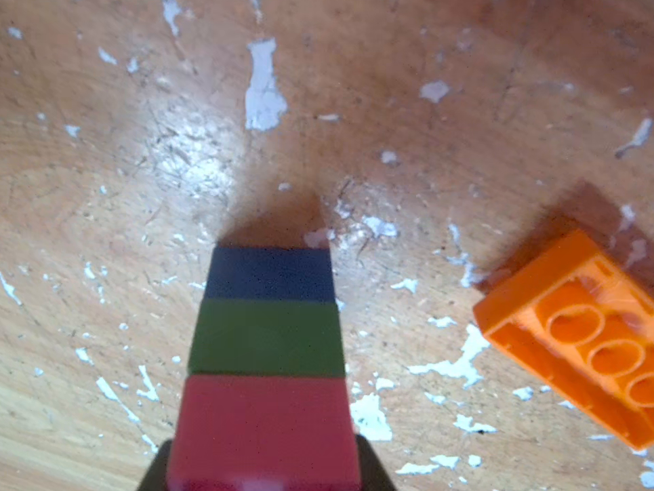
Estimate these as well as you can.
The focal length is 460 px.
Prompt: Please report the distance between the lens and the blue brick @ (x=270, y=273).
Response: 113 mm

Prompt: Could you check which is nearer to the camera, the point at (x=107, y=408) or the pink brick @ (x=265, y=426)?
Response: the pink brick @ (x=265, y=426)

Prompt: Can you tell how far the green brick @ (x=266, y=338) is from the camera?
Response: 95 mm

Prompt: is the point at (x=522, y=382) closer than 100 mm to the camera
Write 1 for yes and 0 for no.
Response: 0

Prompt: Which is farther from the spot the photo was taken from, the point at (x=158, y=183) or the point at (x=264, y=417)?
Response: the point at (x=158, y=183)

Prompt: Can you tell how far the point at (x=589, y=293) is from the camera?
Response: 119 mm

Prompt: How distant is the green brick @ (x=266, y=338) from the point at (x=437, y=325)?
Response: 63 mm

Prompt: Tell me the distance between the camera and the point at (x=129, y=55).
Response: 94 mm

